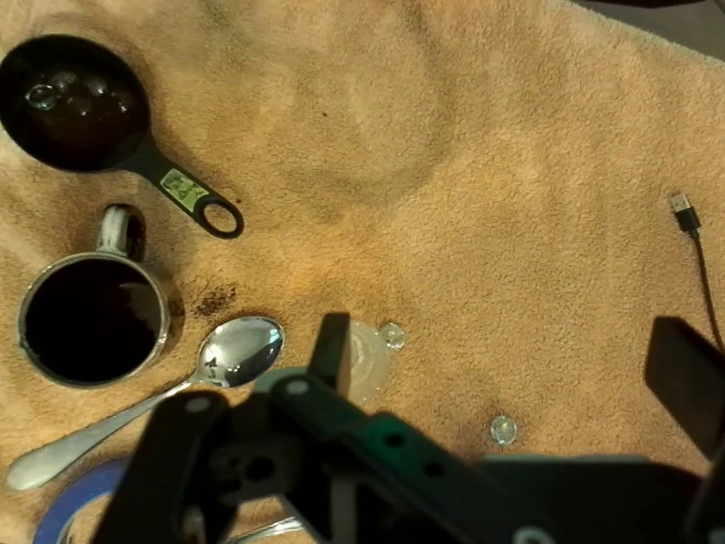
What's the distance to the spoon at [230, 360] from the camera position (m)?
0.370 m.
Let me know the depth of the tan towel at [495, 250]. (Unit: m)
0.416 m.
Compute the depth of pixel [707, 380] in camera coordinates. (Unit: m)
0.125 m.
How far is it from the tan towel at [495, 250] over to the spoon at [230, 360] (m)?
0.207 m.
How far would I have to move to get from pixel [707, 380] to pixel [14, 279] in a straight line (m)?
0.399 m.
